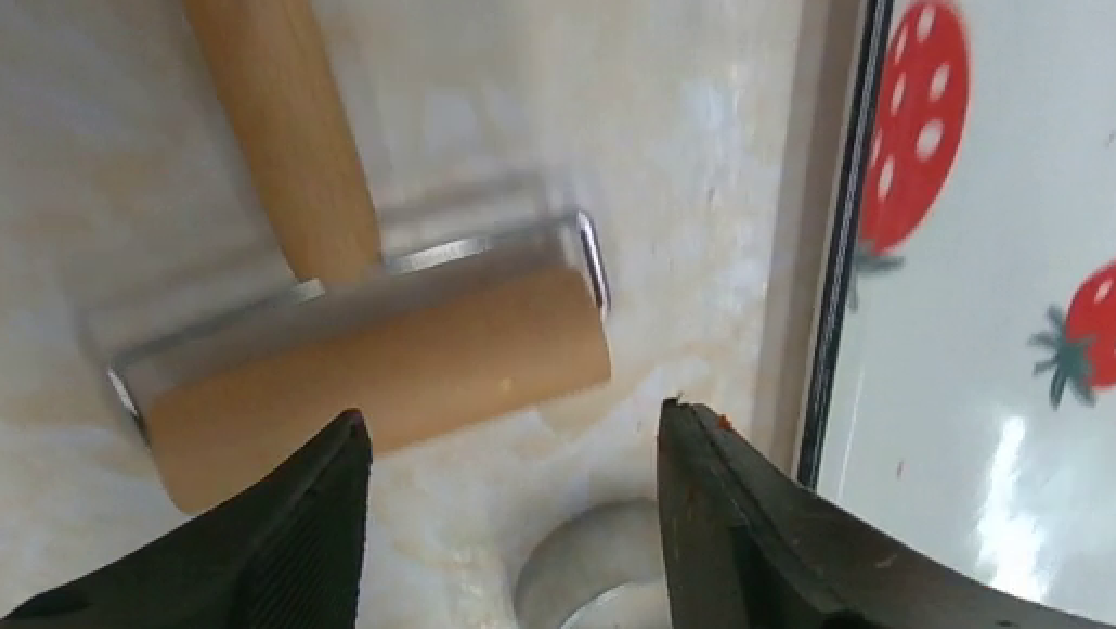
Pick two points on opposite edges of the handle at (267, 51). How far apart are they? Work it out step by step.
Actual size ≈ 2.2 cm
Edge pixels: (210, 72), (318, 34)
Apparent size = √((318 − 210)² + (72 − 34)²) = 114 px
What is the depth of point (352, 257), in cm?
20.3
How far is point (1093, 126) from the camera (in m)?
0.254
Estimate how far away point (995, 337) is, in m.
0.277
